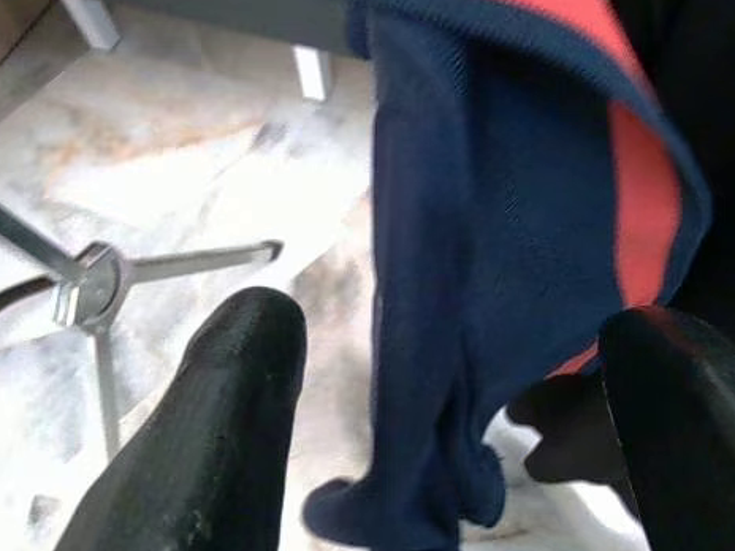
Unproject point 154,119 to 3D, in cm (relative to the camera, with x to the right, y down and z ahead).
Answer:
(-34.1, -25.0, 106.7)

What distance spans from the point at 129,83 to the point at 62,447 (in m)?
0.606

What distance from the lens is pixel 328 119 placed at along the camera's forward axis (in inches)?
41.02

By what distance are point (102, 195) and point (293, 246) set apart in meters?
0.310

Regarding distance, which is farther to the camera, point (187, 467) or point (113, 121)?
point (113, 121)

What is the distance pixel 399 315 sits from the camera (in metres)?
0.105

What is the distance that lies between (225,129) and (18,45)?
1.346 ft

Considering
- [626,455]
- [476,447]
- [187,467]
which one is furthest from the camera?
[476,447]

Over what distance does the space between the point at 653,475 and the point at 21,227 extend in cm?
51.9

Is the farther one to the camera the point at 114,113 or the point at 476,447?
the point at 114,113

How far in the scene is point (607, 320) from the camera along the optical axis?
9.7 cm

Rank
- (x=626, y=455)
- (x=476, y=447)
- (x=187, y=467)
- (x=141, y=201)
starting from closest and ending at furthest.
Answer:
(x=187, y=467) → (x=626, y=455) → (x=476, y=447) → (x=141, y=201)

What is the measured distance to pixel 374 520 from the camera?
139 mm

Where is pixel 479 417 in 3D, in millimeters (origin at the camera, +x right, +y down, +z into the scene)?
(24, 30, 136)

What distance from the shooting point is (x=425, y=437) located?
120mm

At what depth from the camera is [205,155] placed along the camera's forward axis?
102.5 centimetres

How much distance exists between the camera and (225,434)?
2.59 inches

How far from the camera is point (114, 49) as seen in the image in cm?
114.3

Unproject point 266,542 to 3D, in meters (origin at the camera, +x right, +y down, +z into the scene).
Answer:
(-0.012, 0.031, 0.074)

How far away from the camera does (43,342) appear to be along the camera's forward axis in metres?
0.887

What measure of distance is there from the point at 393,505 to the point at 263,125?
3.178ft

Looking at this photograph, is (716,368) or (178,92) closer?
(716,368)

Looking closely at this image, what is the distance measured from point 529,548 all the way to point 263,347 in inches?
29.14
